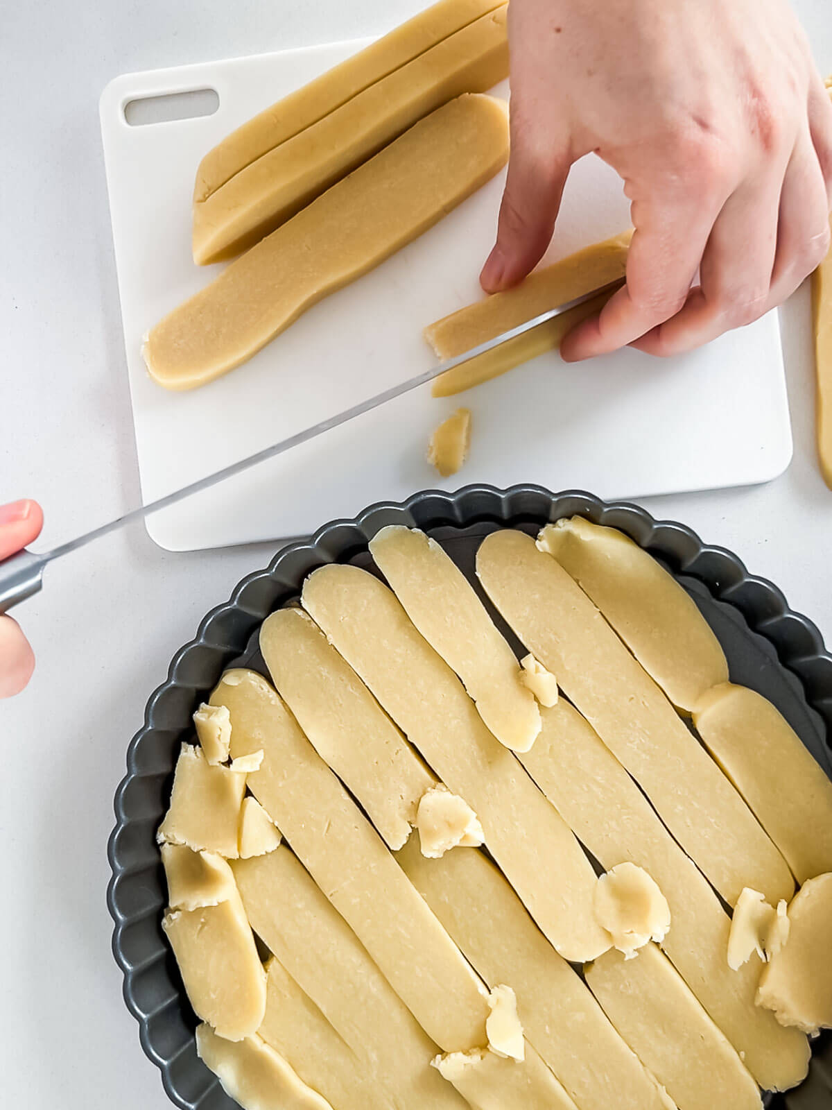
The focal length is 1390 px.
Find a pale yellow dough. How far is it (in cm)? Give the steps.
Position in the image: (462, 753)
Opposite edges: (325, 566), (604, 949)
Size in the image = sqrt((604 - 325)^2 + (949 - 566)^2) = 474 px
Real size ≈ 16.1 cm
Distance = focal length * real size / size in the image = 1390 * 16.1 / 474 = 47.2 cm
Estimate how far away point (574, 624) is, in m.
0.474
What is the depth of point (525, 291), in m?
0.489
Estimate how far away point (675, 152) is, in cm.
40.7
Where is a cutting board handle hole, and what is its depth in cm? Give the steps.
Position in the image: (171, 107)
Opposite edges: (125, 114), (219, 99)
Size in the image = sqrt((219 - 125)^2 + (114 - 99)^2) = 95 px
Real size ≈ 3.5 cm
Distance = focal length * real size / size in the image = 1390 * 3.5 / 95 = 51.2 cm
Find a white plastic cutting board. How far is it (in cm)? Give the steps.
Position in the image: (390, 347)
Opposite edges: (118, 270), (789, 458)
Size in the image = sqrt((789 - 118)^2 + (458 - 270)^2) = 697 px
Real size ≈ 25.2 cm
Distance = focal length * real size / size in the image = 1390 * 25.2 / 697 = 50.3 cm
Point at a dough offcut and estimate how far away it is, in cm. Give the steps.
Position in the image: (331, 242)
Opposite edges: (151, 375), (504, 112)
Size in the image = sqrt((504 - 151)^2 + (375 - 112)^2) = 440 px
Real size ≈ 15.6 cm
Distance = focal length * real size / size in the image = 1390 * 15.6 / 440 = 49.3 cm
